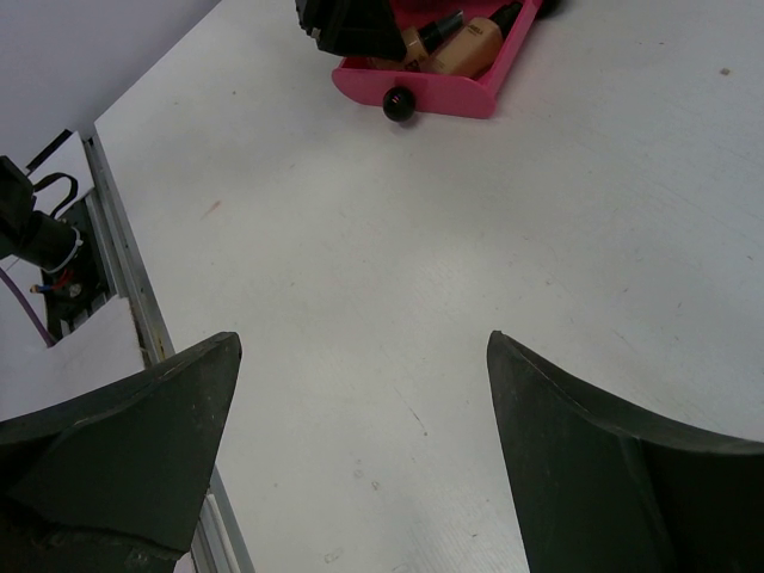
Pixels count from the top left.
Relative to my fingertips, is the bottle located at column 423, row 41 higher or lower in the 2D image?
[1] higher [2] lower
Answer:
1
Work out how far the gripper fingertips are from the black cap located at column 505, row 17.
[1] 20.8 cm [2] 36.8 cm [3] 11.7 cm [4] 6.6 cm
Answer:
2
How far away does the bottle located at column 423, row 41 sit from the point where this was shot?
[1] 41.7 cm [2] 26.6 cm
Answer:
1
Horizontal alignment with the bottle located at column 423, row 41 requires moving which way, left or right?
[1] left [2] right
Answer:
2
